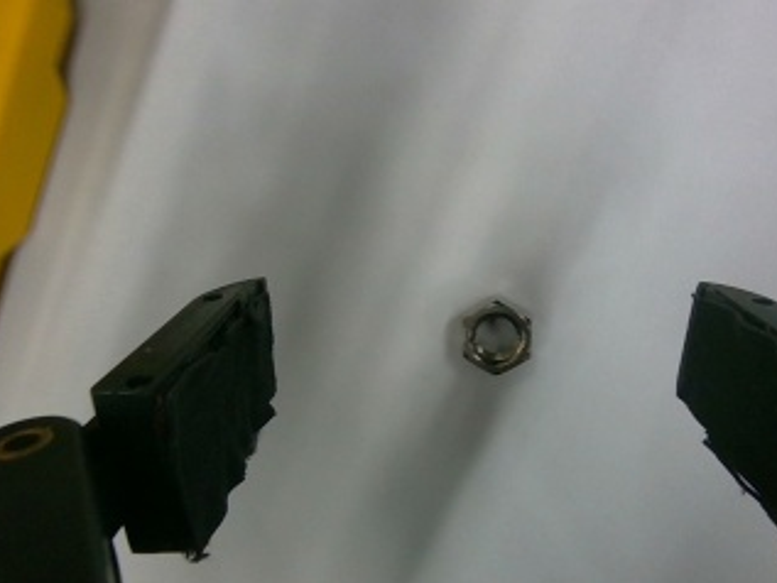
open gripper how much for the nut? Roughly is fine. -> approximately 2 cm
